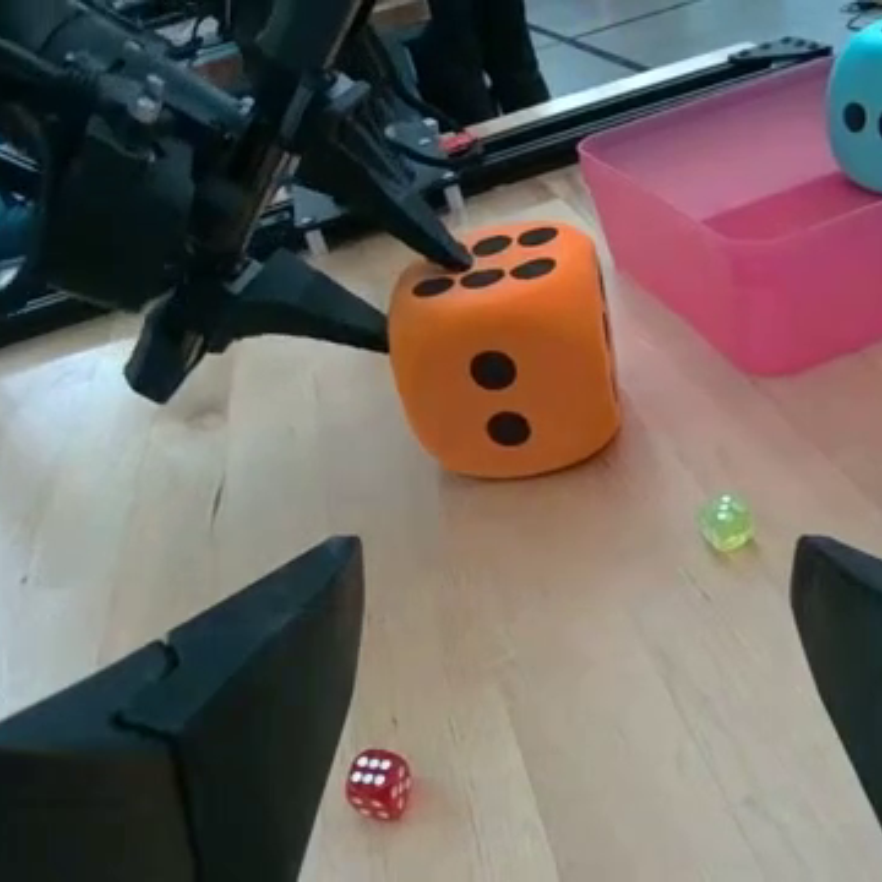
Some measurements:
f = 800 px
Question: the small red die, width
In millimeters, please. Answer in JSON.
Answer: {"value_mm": 18}

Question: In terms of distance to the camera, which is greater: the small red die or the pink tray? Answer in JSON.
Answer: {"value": "pink tray"}

